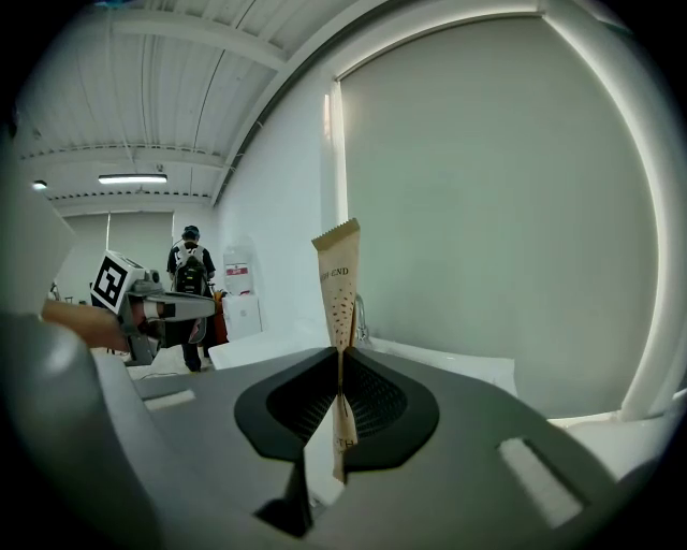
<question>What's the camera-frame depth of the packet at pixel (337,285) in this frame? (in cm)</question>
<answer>11.7</answer>
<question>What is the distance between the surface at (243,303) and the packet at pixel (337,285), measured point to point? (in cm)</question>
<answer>157.0</answer>
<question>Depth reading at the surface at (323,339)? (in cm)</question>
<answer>73.1</answer>
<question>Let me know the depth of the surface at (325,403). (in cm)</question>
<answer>8.6</answer>
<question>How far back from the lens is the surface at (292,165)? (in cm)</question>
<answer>94.4</answer>
